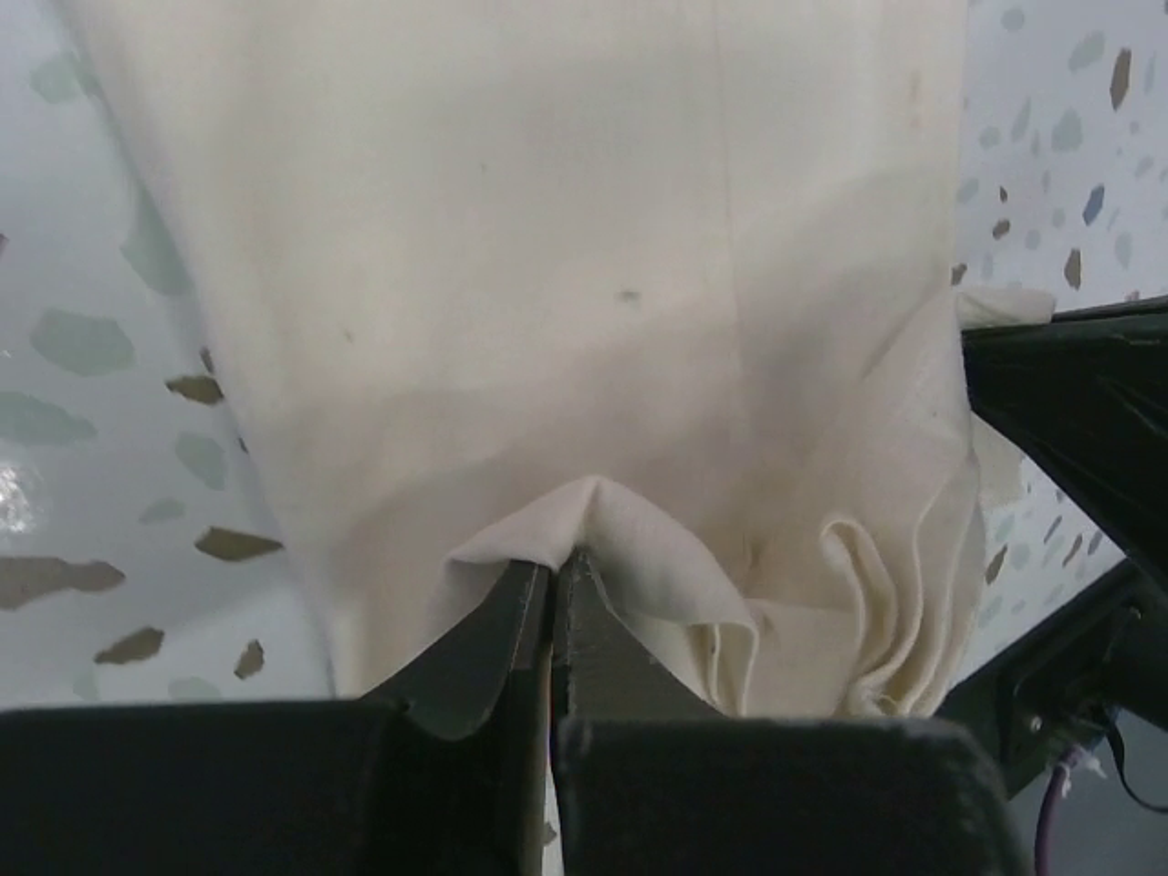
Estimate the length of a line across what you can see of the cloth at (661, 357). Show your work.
True size ~ 17.1 cm
Endpoints: (216, 357), (959, 357)
Size in the image = 959 - 216 = 743 px
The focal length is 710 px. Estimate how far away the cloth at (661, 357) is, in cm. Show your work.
Distance from the camera = focal length * true size / size in the image = 710 * 17.1 / 743 = 16.3 cm
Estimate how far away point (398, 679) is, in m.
0.080
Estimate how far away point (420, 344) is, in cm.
16.4
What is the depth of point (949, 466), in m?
0.186
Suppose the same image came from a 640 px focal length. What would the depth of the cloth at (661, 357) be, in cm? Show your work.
Distance from the camera = focal length * true size / size in the image = 640 * 17.1 / 743 = 14.7 cm
